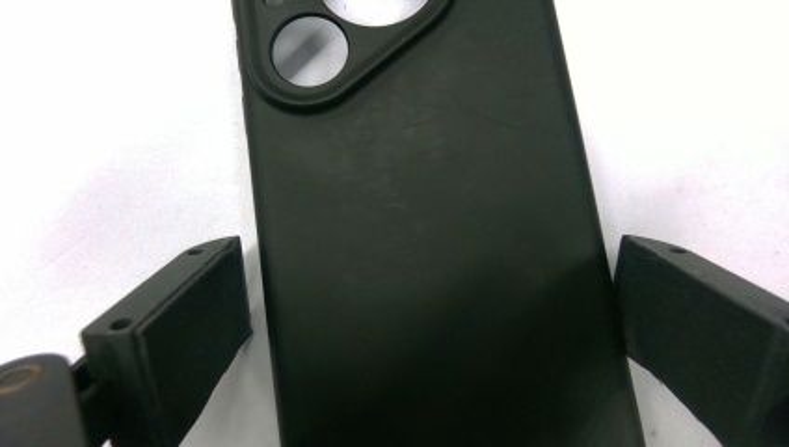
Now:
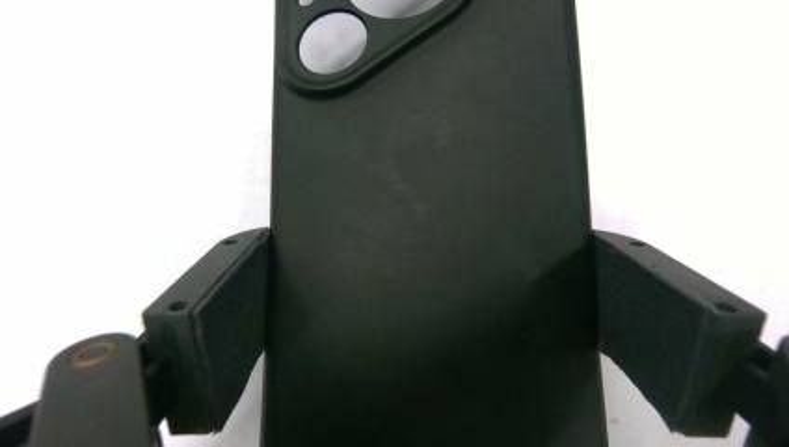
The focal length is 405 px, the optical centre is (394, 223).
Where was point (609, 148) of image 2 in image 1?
[641, 113]
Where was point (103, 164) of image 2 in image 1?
[39, 171]
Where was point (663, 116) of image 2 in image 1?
[707, 70]
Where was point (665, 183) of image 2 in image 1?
[709, 153]
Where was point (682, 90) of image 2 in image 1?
[730, 35]
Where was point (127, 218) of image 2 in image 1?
[75, 234]
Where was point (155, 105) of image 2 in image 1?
[94, 94]
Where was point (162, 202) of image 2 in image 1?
[114, 211]
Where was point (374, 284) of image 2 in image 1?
[368, 299]
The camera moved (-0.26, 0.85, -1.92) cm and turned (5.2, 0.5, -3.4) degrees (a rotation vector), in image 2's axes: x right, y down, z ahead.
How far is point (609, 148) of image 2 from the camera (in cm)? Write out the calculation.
Same point in image 1: (641, 113)
Lens distortion: small
With the camera's turn undone = (641, 113) rotated by (-5.2, -0.5, 3.4) degrees = (637, 166)
Disparity in x = 637 - 609 = 28 px
Pixels from centre = 637 - 394 = 243 px
Depth = (focal length · move right - pixels from centre · move ahead) / disparity = (405 · (-0.26) - 243 · (-1.92)) / 28 = (-105.3 - (-466.56)) / 28 = 361.26 / 28 = 12.9 cm
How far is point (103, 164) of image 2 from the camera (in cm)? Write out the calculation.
Same point in image 1: (39, 171)
Lens distortion: small
With the camera's turn undone = (39, 171) rotated by (-5.2, -0.5, 3.4) degrees = (39, 187)
Disparity in x = 39 - 103 = -64 px
Pixels from centre = 39 - 394 = -355 px
Depth = (focal length · move right - pixels from centre · move ahead) / disparity = (405 · (-0.26) - (-355) · (-1.92)) / (-64) = (-105.3 - 681.6) / (-64) = -786.9 / (-64) = 12.3 cm
